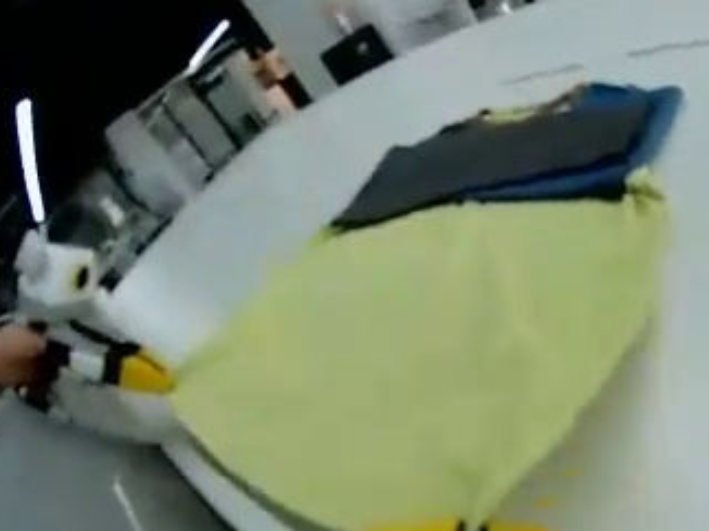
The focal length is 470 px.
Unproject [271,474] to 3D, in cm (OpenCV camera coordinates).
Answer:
(-5.3, 12.0, 25.0)

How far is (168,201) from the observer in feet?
19.401

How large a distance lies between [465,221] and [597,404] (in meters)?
0.194

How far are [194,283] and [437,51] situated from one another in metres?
0.743

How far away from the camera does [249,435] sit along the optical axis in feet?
0.934

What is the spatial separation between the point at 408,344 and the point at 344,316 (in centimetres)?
8.1

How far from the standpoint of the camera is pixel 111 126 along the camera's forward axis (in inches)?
214.30

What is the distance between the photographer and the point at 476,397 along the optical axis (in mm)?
198

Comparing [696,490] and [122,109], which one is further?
[122,109]

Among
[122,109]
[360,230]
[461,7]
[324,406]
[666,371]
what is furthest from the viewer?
[122,109]

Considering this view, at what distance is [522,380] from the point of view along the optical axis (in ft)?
0.611

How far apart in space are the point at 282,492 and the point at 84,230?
245.59 inches

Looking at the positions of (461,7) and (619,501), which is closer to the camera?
(619,501)

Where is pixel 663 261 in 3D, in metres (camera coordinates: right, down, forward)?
(0.154, -0.005, 0.195)

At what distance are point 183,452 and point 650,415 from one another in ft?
1.244

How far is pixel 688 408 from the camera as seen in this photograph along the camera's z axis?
140 millimetres

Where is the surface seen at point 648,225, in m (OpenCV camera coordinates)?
(0.160, -0.025, 0.216)

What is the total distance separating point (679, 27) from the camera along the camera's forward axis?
396 millimetres

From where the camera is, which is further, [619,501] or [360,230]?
[360,230]

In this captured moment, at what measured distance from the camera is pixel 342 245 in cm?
43.5

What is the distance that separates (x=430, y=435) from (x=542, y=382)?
0.191 feet

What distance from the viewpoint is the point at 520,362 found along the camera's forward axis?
19.4cm

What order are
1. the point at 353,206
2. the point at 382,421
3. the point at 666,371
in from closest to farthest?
the point at 666,371
the point at 382,421
the point at 353,206
